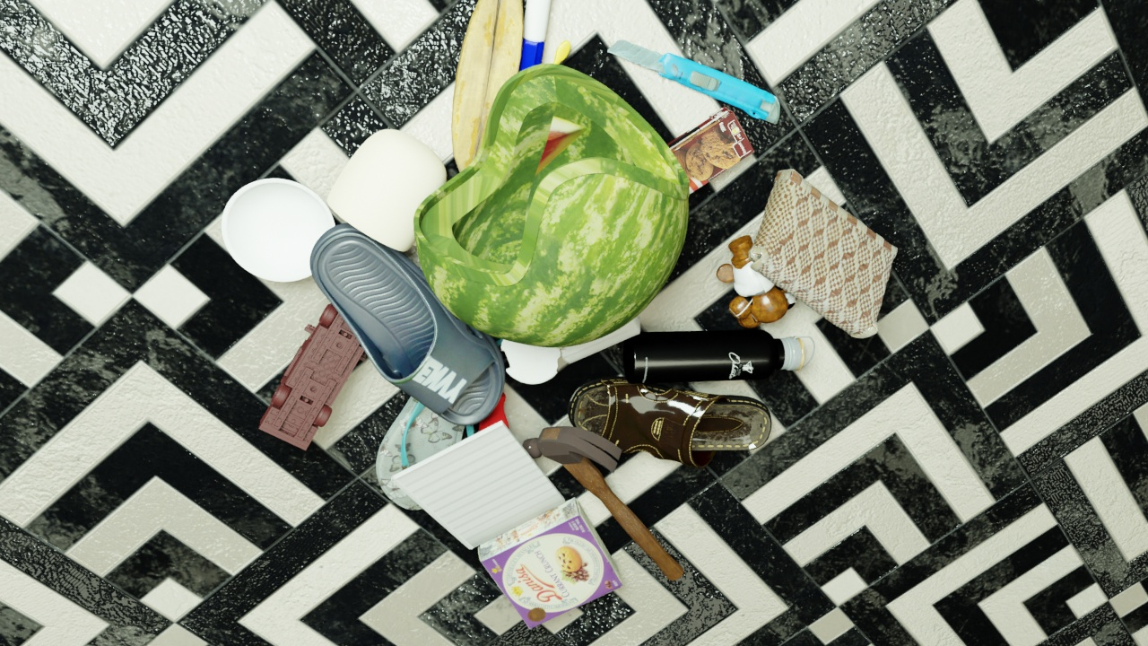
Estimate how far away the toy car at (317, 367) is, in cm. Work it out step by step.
Edges: (337, 311), (274, 437)
Real span across the line of sight ≈ 15.6 cm
Span in the image = √((337 − 274)² + (437 − 311)²) = 141 px
Focal length ≈ 820 px
Depth = focal length × real span ÷ span in the image = 820 × 15.6 ÷ 141 = 90.7 cm
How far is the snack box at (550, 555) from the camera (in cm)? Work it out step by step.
Edges: (498, 587), (599, 536)
Real span across the line of sight ≈ 15.2 cm
Span in the image = √((599 − 498)² + (587 − 536)²) = 113 px
Depth = focal length × real span ÷ span in the image = 820 × 15.2 ÷ 113 = 110.3 cm
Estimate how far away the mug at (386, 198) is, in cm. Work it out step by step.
Edges: (413, 136), (363, 233)
Real span across the line of sight ≈ 10.9 cm
Span in the image = √((413 − 363)² + (233 − 136)²) = 109 px
Depth = focal length × real span ÷ span in the image = 820 × 10.9 ÷ 109 = 82.0 cm
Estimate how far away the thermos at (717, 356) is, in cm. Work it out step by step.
Edges: (623, 358), (811, 353)
Real span across the line of sight ≈ 22.6 cm
Span in the image = √((811 − 623)² + (358 − 353)²) = 188 px
Depth = focal length × real span ÷ span in the image = 820 × 22.6 ÷ 188 = 98.6 cm
